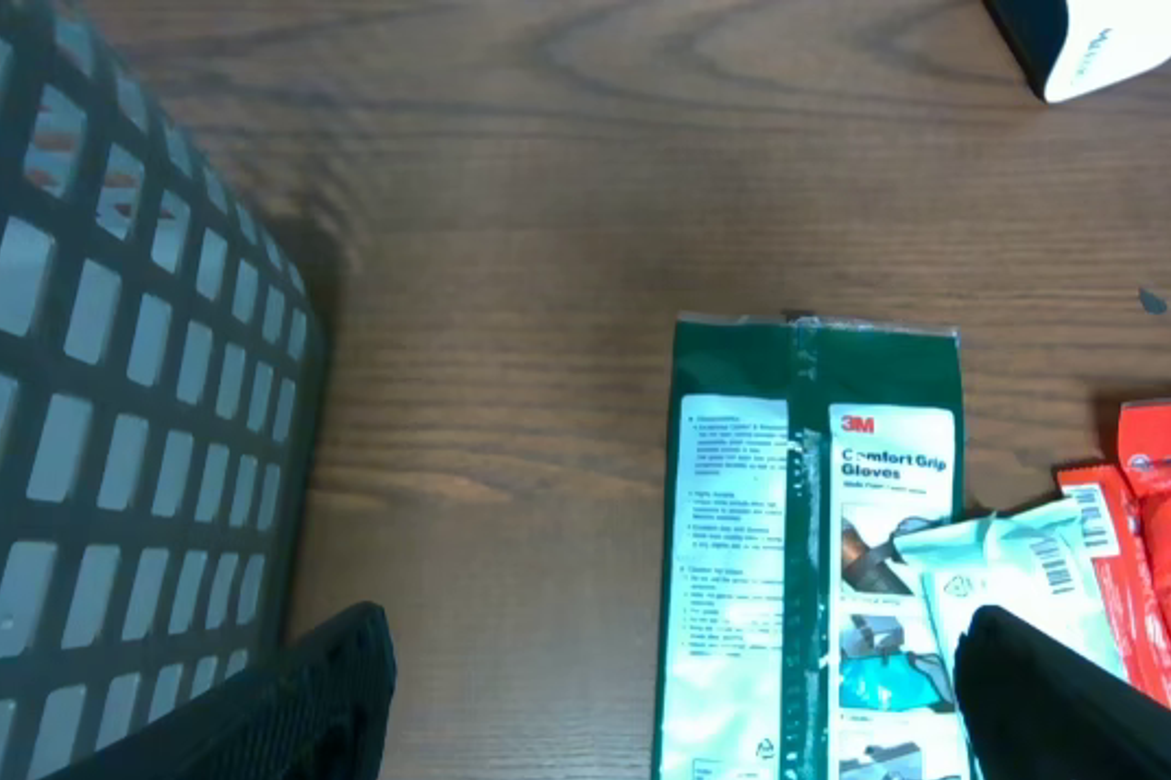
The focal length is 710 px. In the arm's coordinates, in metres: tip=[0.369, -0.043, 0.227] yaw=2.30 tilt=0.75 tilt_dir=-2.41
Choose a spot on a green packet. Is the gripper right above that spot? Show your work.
Green packet: pixel (818, 422)
Going straight down, the gripper lands at: (666, 617)
Gap right in the image ≈ 0.071 m
Gap up in the image ≈ 0.088 m
Image right, in the arm's axes = (cos(yaw), sin(yaw)) = (cos(2.30), sin(2.30)) = (-0.666, 0.746)
Image up, in the arm's axes = (-sin(yaw), cos(yaw)) = (-0.746, -0.666)
Move = gap right × image right + gap up × image up = 0.071 × (-0.666, 0.746) + 0.088 × (-0.746, -0.666) = (-0.113, -0.006) m
Target = tip + move = (0.369, -0.043) + (-0.113, -0.006) = (0.256, -0.049) m
Length of the move = √((-0.113)² + (-0.006)²) = 0.113 m
Lined up (within 0.02 m)? 0.113 ≥ 0.02, so no
